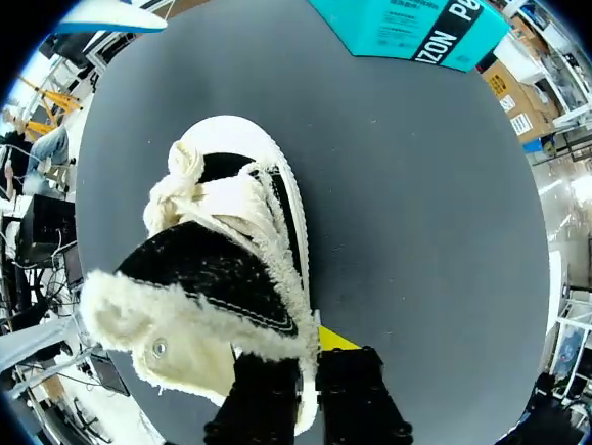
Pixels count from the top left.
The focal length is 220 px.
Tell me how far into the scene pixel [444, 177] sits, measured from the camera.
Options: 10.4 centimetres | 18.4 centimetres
18.4 centimetres

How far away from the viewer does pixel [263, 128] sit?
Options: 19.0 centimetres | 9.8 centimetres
19.0 centimetres

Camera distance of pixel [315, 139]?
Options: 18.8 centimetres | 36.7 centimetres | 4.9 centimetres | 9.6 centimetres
18.8 centimetres

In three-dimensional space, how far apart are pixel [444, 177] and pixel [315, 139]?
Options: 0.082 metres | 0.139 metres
0.139 metres

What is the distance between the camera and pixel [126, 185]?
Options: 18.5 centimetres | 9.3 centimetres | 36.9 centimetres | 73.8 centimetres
18.5 centimetres

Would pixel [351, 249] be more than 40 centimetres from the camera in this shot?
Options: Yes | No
No

